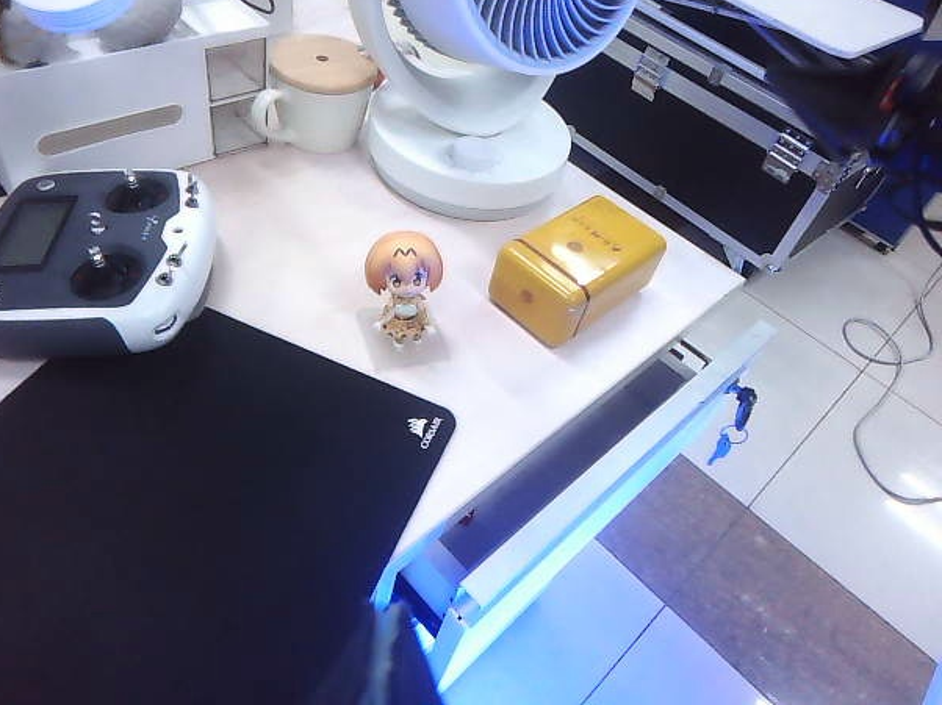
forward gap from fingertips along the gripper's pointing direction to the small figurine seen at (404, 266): 38 centimetres
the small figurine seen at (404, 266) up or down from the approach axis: down
